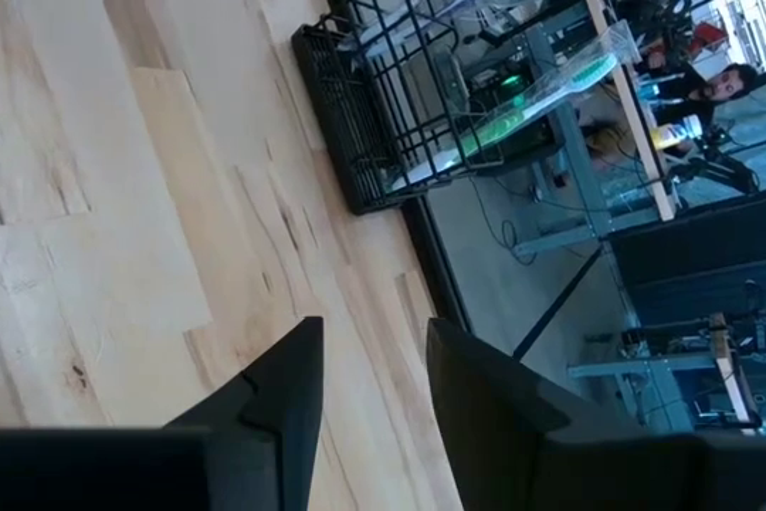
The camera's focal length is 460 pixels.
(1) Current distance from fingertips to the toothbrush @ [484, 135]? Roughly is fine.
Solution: 28 cm
